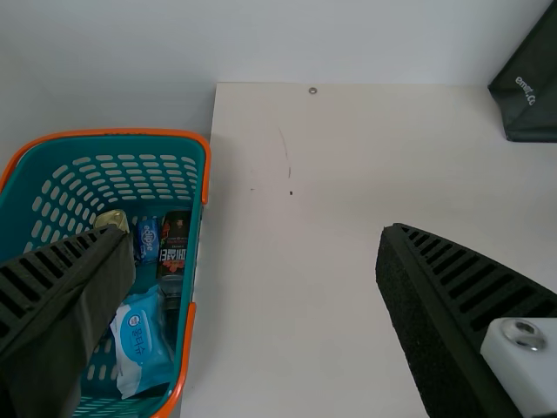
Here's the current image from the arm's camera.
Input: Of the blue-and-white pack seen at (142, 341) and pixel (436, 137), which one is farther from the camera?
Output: Pixel (436, 137)
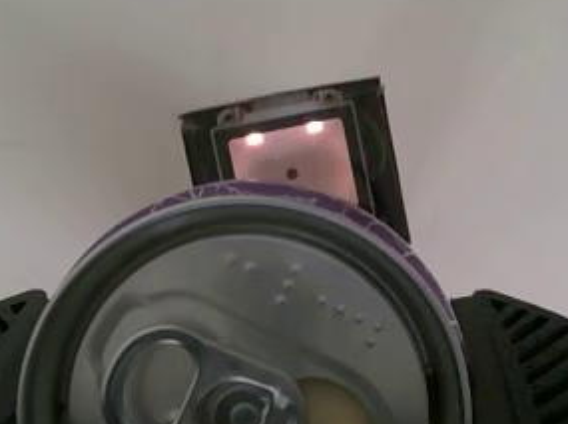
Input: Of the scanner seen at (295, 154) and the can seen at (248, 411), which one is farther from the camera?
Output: The scanner
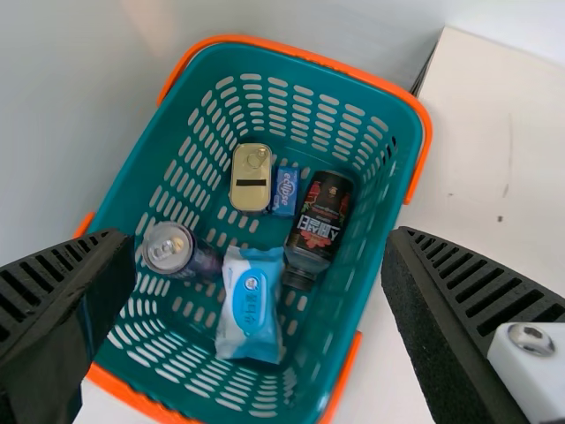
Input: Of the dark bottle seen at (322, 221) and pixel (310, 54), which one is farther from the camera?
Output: The dark bottle seen at (322, 221)
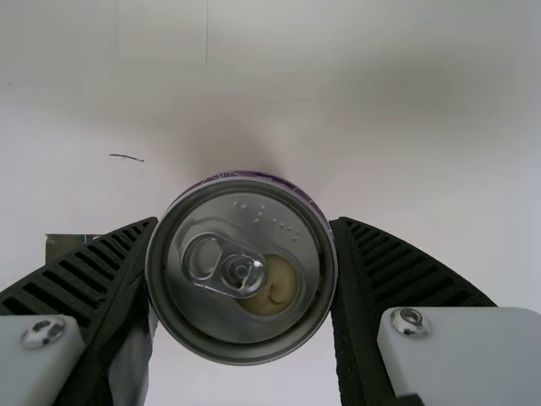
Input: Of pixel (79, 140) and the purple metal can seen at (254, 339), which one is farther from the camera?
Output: Pixel (79, 140)
